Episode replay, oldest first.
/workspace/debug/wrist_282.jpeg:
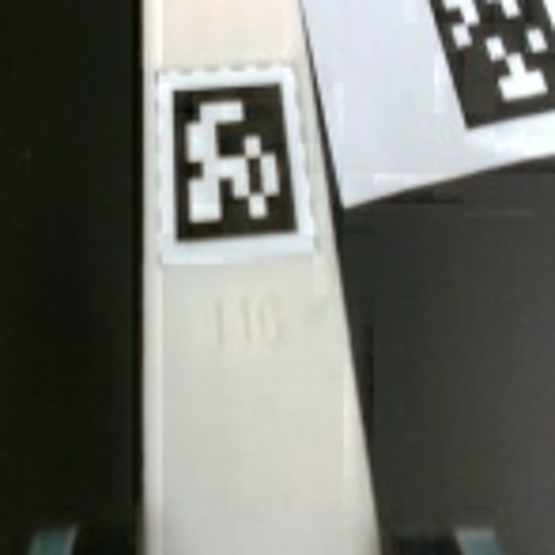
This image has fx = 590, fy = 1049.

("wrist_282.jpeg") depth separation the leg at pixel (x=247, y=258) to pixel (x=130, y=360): 9.3cm
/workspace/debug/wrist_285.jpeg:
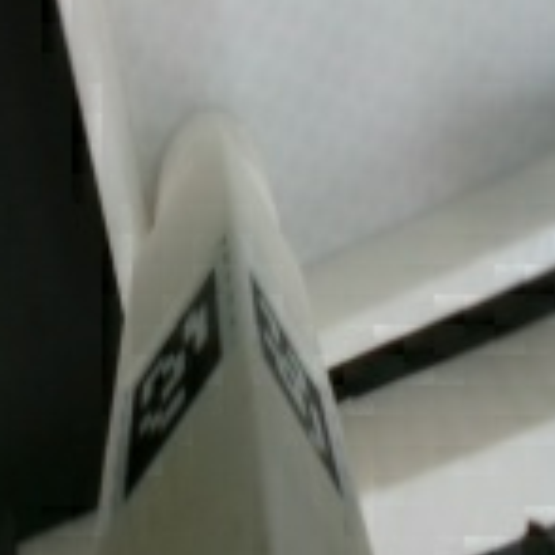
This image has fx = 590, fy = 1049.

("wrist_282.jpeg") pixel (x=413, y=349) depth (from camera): 20.2cm
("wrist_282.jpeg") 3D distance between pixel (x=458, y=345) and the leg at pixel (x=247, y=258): 12.5cm
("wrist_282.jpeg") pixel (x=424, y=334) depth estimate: 20.4cm
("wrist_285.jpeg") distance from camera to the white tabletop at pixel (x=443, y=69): 17.8cm
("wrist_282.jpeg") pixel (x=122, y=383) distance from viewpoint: 18.8cm
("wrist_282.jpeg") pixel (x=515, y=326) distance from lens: 20.8cm
